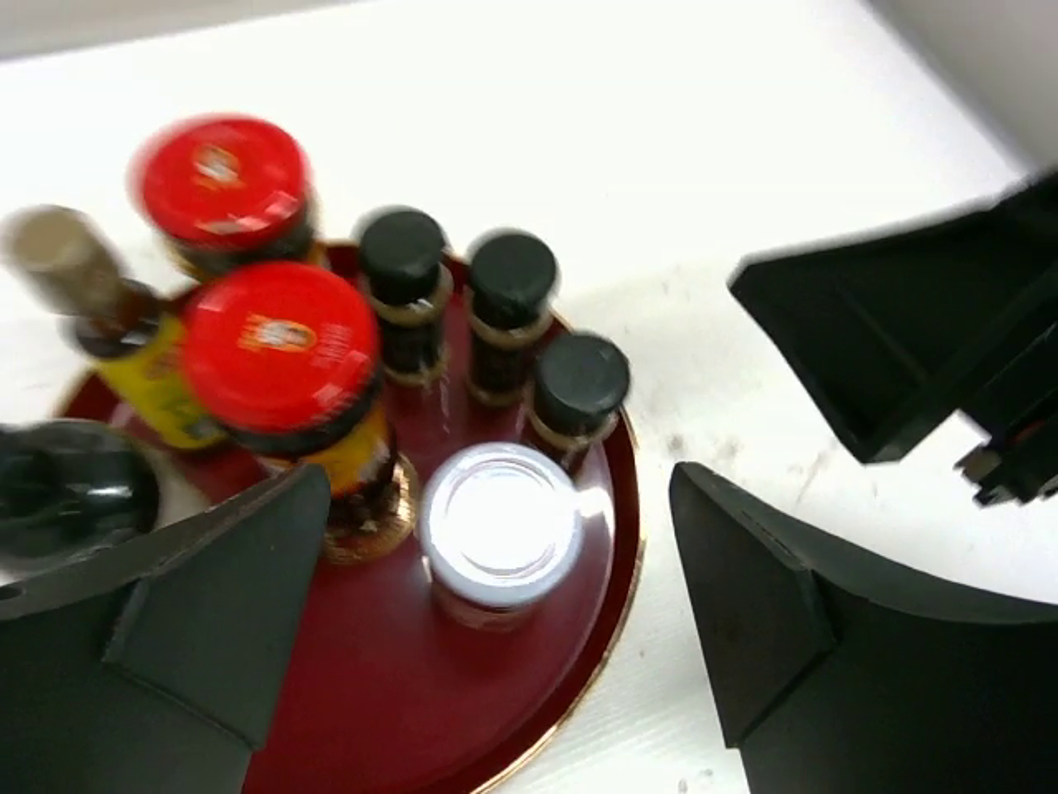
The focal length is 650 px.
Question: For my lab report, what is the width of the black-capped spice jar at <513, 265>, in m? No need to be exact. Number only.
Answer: 0.04

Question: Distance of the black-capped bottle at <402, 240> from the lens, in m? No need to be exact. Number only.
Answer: 0.28

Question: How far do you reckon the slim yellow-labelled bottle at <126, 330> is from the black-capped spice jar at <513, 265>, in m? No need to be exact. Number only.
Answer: 0.15

